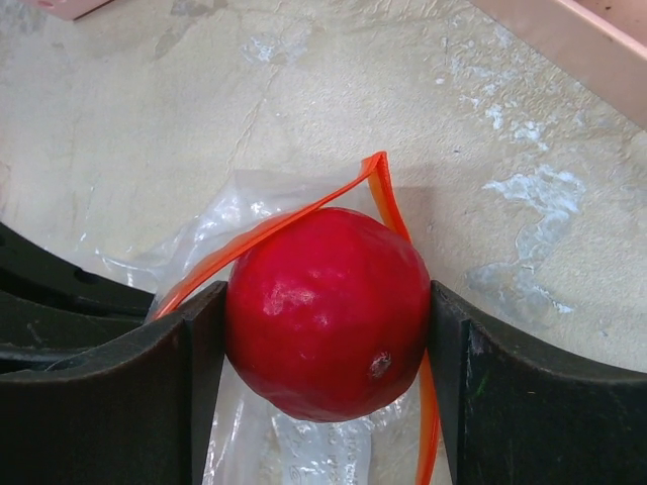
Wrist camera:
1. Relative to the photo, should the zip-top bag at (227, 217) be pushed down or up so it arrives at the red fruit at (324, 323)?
down
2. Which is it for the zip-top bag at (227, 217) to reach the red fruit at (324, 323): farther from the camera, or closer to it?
closer
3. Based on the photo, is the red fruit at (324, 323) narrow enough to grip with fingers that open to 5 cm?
nope
